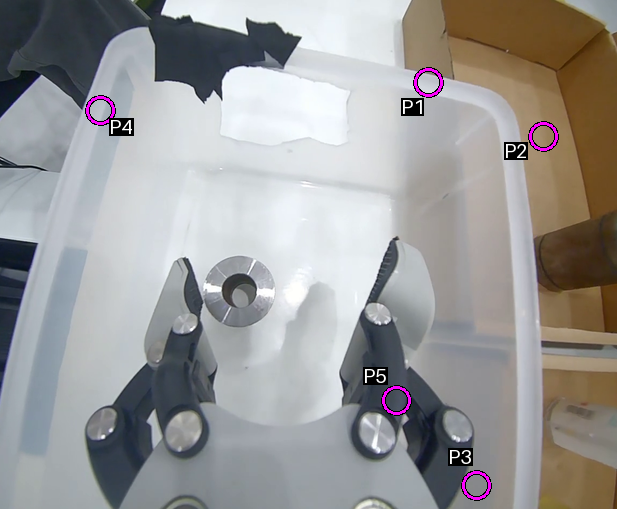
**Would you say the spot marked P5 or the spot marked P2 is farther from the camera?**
the spot marked P2

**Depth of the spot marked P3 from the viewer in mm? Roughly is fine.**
115 mm

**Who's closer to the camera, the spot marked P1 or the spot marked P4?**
the spot marked P4

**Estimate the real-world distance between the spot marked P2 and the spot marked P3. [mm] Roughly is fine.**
321 mm

